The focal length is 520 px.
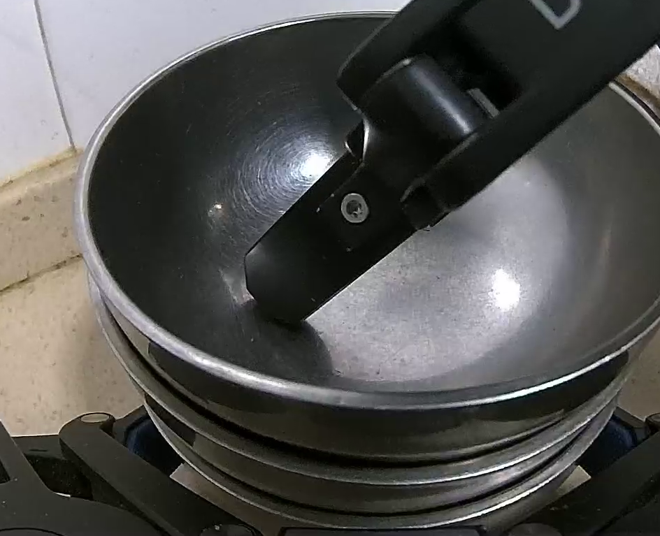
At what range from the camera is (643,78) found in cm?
25.7

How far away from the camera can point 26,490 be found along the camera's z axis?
66 millimetres

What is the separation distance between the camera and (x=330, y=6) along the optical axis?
23.6 centimetres

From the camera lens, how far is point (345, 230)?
3.69 inches

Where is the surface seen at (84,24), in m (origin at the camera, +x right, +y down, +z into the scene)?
(-0.105, -0.100, 0.186)

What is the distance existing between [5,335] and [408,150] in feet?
0.627

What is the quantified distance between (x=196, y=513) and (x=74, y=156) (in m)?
0.190

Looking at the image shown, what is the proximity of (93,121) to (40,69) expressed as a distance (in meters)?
0.036

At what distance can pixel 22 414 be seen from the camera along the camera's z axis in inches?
6.24

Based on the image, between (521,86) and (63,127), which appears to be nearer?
(521,86)

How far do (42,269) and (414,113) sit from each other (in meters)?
0.206

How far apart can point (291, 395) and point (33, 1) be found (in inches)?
7.95

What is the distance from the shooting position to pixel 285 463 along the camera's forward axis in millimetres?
70

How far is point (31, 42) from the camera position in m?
0.177

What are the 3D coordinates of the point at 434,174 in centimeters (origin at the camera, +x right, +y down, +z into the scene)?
(1.5, -1.3, 7.3)

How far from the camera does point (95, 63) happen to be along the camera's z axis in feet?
0.649

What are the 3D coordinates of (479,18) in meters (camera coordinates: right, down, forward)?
(0.020, -0.034, 0.064)

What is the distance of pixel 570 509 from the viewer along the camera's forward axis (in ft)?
0.206

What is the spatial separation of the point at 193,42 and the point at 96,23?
46mm
